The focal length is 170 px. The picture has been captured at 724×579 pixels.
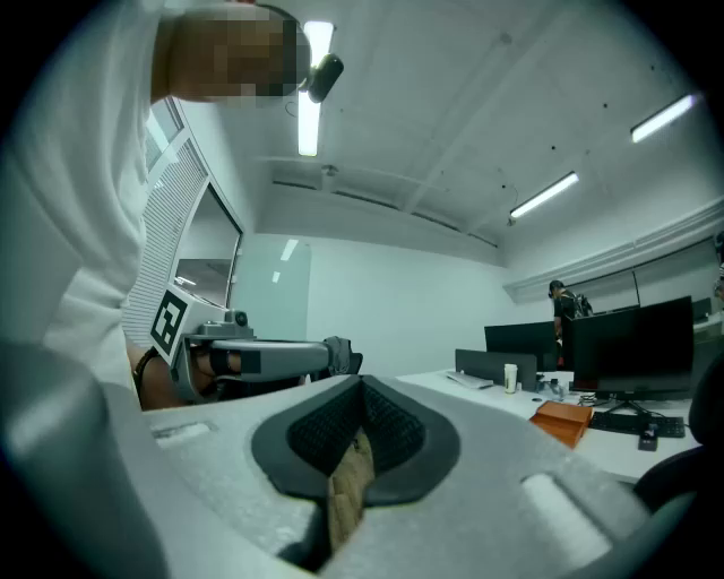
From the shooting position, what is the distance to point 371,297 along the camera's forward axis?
7.912 ft

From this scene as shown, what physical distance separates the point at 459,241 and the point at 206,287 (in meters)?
4.337

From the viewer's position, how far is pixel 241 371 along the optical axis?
12.9cm

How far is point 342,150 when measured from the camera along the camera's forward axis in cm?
210.5

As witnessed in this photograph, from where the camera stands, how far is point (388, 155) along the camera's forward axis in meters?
2.149

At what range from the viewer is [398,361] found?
228.4cm

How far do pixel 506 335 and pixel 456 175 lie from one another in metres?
2.555

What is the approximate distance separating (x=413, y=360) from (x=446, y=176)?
117.60 inches

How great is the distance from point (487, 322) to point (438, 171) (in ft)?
9.446

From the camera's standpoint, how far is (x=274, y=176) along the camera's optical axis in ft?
8.407

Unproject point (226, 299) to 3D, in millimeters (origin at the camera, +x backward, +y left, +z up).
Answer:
(-1710, 1626, -125)

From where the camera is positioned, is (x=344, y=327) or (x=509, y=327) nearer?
(x=509, y=327)

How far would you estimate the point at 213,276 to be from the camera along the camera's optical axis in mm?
1515

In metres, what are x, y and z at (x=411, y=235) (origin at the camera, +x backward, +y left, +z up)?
(-2.988, -0.883, 0.973)

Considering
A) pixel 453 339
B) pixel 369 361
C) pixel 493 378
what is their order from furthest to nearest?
pixel 453 339
pixel 369 361
pixel 493 378

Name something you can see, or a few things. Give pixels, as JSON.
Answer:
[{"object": "orange box", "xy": [562, 423]}]

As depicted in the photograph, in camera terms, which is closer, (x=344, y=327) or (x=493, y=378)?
(x=493, y=378)

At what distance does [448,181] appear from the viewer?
2448 millimetres
